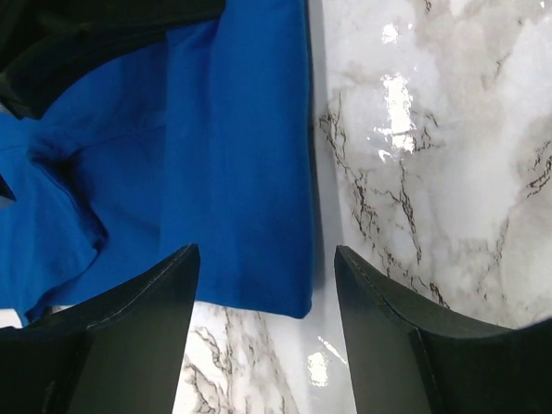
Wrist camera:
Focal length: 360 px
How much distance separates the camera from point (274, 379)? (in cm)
around 20.4 centimeters

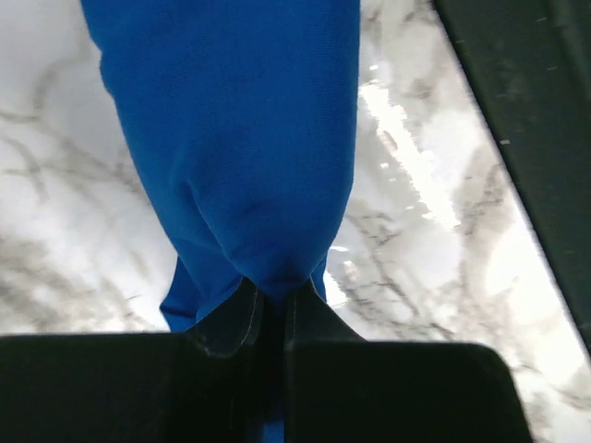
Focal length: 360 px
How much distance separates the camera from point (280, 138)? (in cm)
around 10.2 centimeters

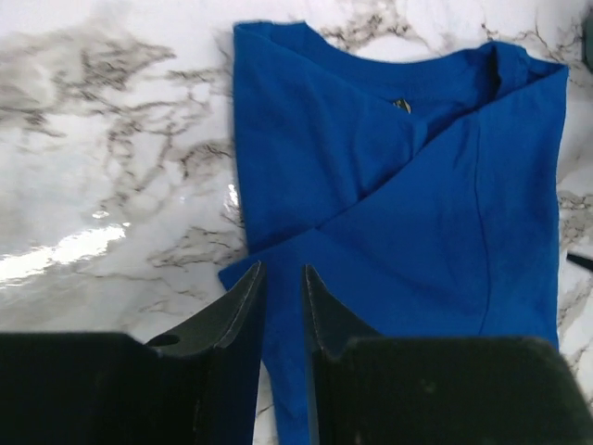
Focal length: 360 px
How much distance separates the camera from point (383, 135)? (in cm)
around 20.7 centimeters

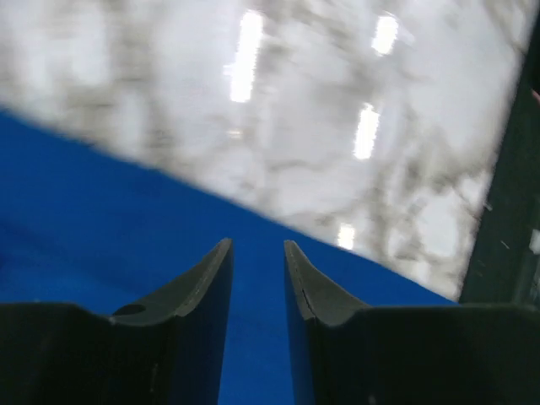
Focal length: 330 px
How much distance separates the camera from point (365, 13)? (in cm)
around 25.6 centimeters

